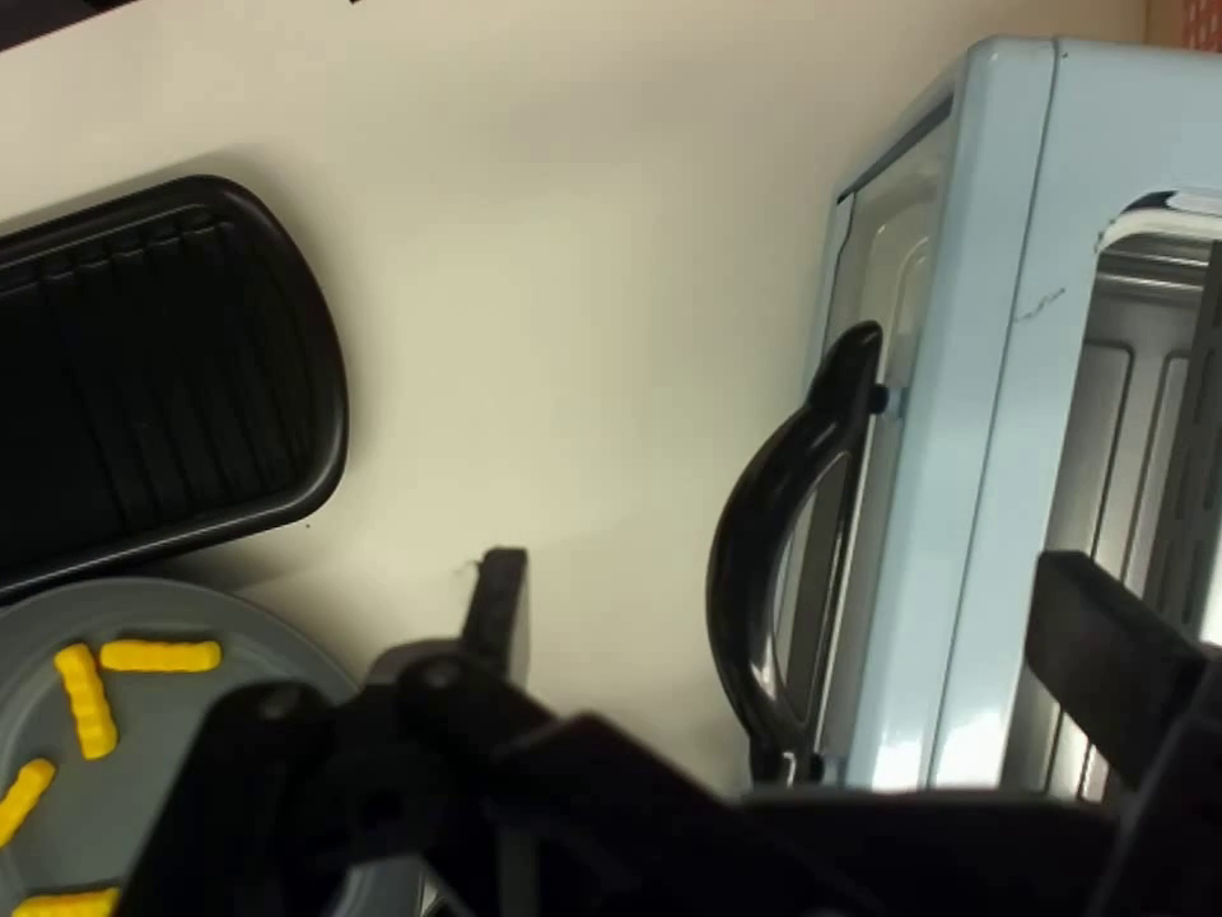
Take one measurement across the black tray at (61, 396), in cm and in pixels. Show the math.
True size ≈ 15.1 cm
Edges: (14, 235), (111, 566)
Size in the image = √((111 - 14)² + (566 - 235)²) = 345 px
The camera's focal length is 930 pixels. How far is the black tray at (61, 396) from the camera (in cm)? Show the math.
Distance from the camera = focal length × true size / size in the image = 930 × 15.1 / 345 = 40.7 cm
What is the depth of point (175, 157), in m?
0.428
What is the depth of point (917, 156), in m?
0.269
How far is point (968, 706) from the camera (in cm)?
22.6
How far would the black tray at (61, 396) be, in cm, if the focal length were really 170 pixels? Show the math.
Distance from the camera = focal length × true size / size in the image = 170 × 15.1 / 345 = 7.4 cm
